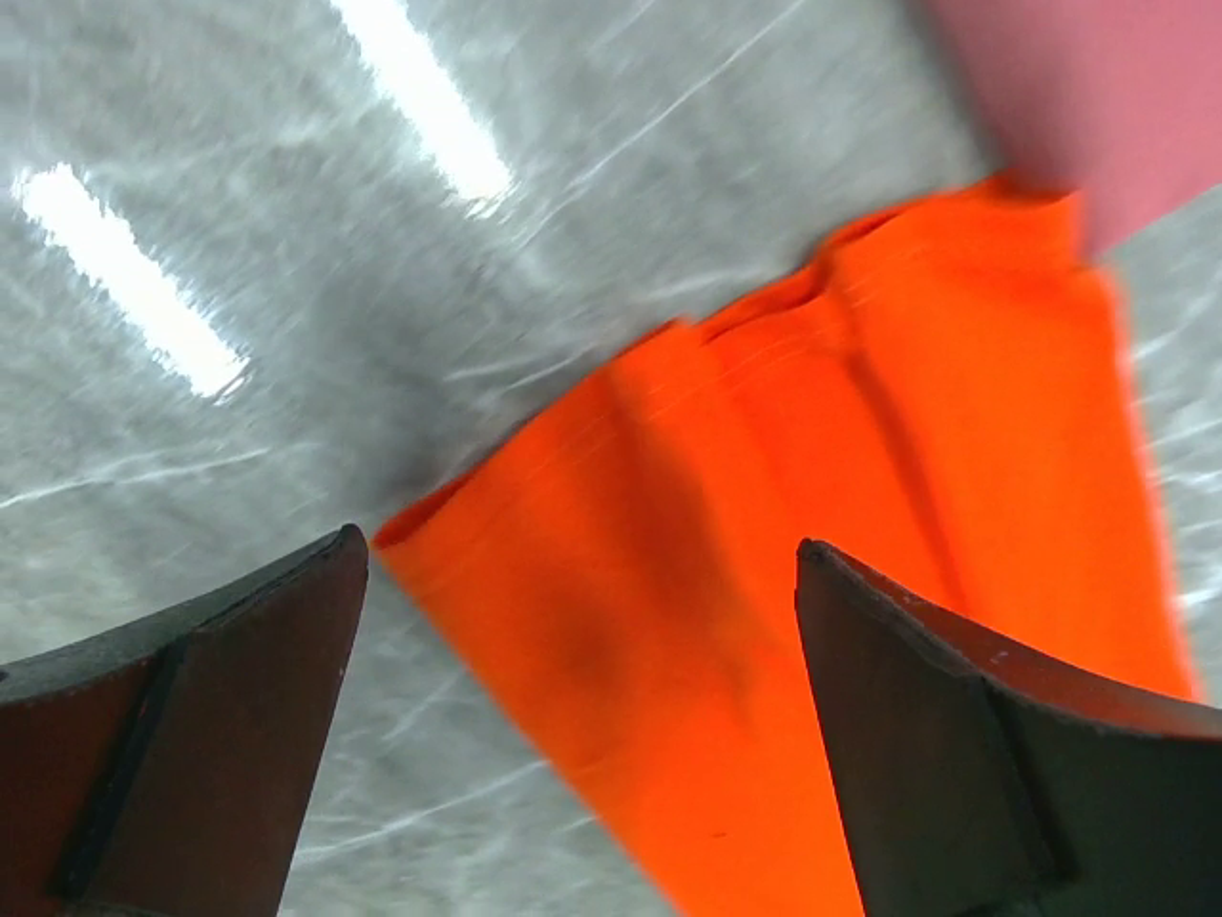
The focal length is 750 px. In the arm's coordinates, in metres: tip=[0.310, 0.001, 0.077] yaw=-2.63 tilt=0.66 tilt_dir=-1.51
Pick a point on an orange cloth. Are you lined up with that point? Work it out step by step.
Orange cloth: at (913, 402)
Going straight down, the gripper lands at: (517, 466)
Gap right in the picture ≈ 0.122 m
Gap up in the picture ≈ 0.013 m
Picture right, in the arm's axes = (cos(yaw), sin(yaw)) = (cos(-2.63), sin(-2.63)) = (-0.872, -0.490)
Picture up, in the arm's axes = (-sin(yaw), cos(yaw)) = (0.490, -0.872)
Move = gap right × picture right + gap up × picture up = 0.122 × (-0.872, -0.490) + 0.013 × (0.490, -0.872) = (-0.100, -0.071) m
Goal = tip + move = (0.310, 0.001) + (-0.100, -0.071) = (0.210, -0.070) m
Length of the move = √((-0.100)² + (-0.071)²) = 0.123 m
Lined up (within 0.02 m)? 0.123 ≥ 0.02, so no
